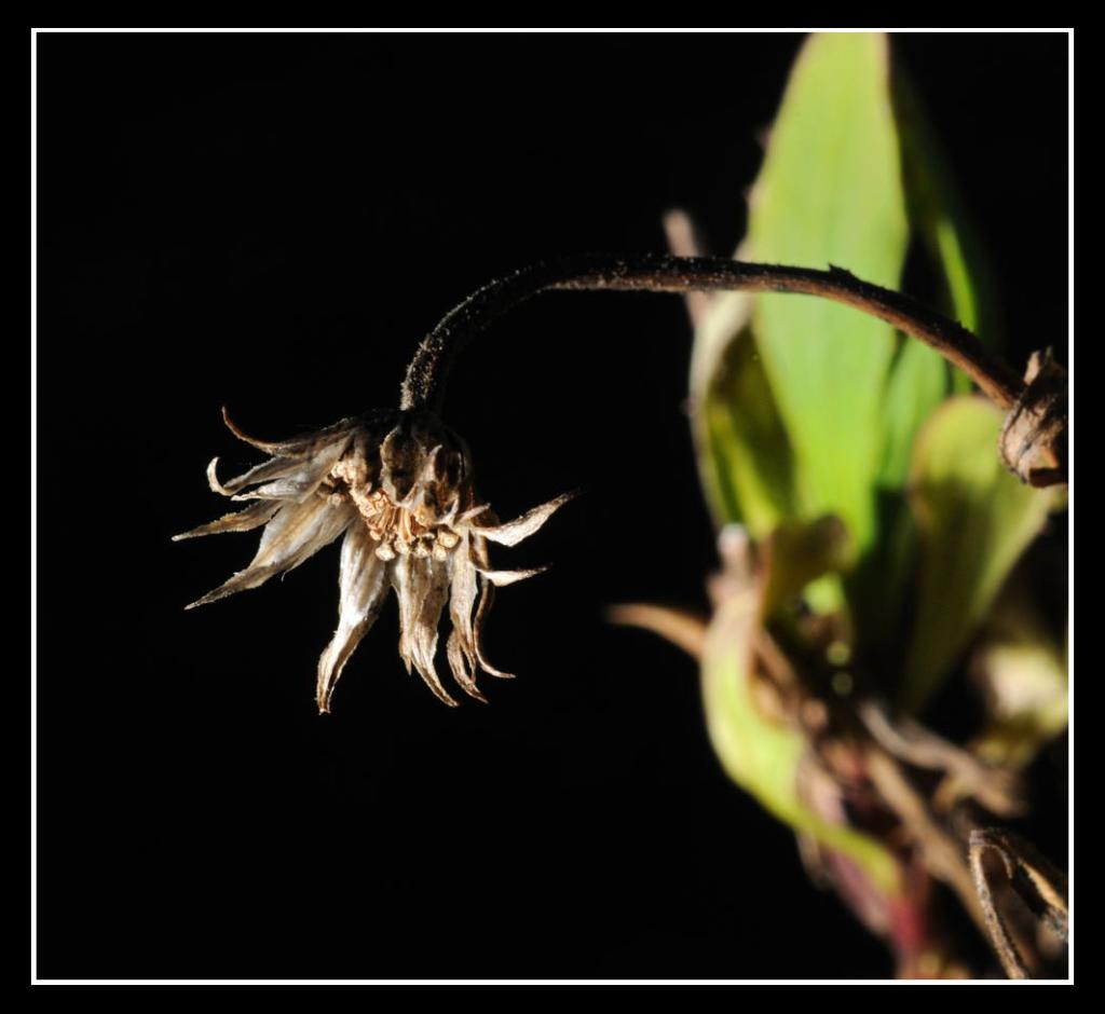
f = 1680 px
The span of the dried petal at <352, 608> from edge to edge is 3 mm.
Of the pointed green leaf at <848, 232> and the dried petal at <352, 608>, the one nearer the lens is the dried petal.
The real-world width of the pointed green leaf at <848, 232> is close to 13 mm.
The physical width of the curved stem at <700, 281> comes out to 2 mm.
